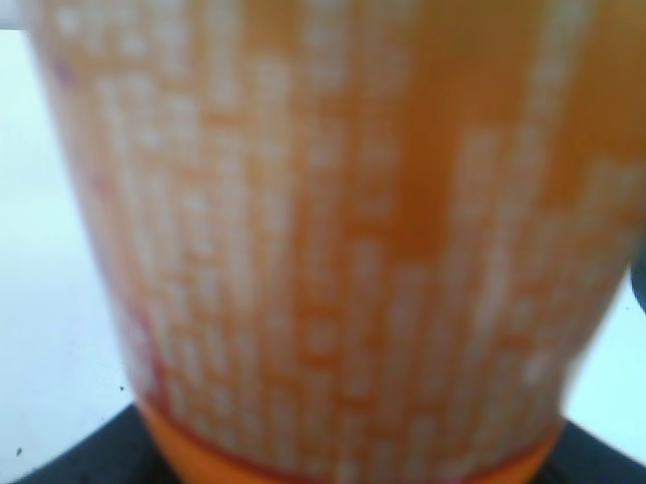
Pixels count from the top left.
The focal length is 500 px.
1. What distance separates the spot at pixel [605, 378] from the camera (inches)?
7.1 in
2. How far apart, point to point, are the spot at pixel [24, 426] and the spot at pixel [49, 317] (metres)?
0.046 m
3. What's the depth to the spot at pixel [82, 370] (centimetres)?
17.3 cm
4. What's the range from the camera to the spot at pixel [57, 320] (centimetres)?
19.0 cm
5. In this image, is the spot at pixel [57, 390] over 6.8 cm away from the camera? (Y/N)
Y
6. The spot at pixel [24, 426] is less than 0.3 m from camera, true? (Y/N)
Y
